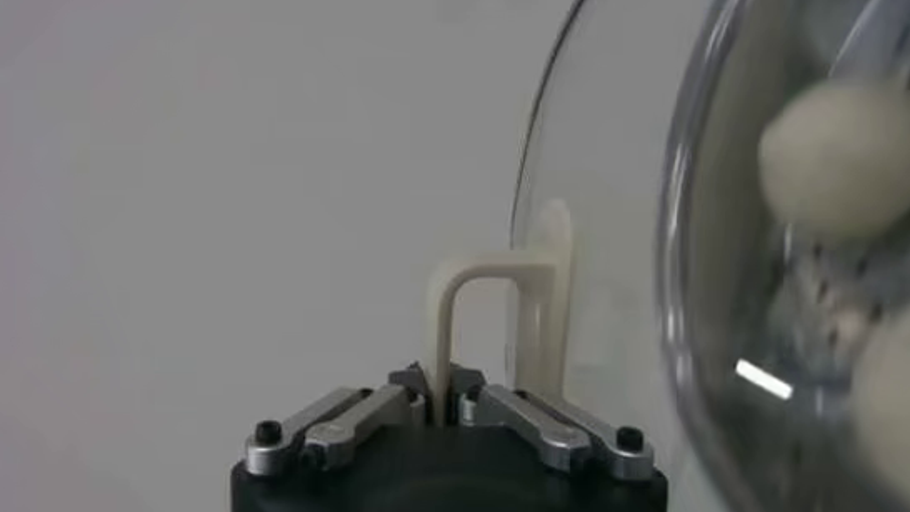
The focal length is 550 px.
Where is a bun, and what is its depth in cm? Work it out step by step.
Location: (854, 155)
Opposite edges: (850, 79), (850, 239)
Span in the image = 239 − 79 = 160 px
Actual span ≈ 7.1 cm
Depth = focal length × actual span ÷ span in the image = 550 × 7.1 ÷ 160 = 24.4 cm
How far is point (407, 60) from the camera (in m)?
0.51
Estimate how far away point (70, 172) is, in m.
0.53
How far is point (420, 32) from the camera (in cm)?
50.0
